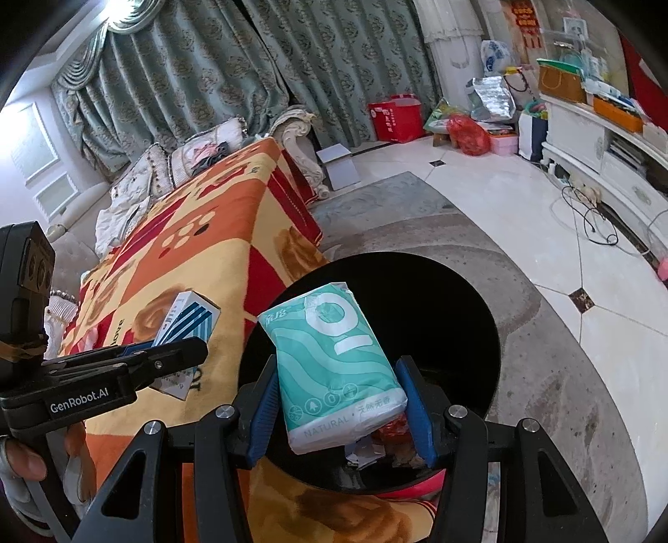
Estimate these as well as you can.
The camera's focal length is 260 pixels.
The black bin seen at 480,318, when compared with the teal tissue pack in the photo, sits on the right.
the depth move for the teal tissue pack to reach the black bin seen at 480,318, relative to the camera, is farther
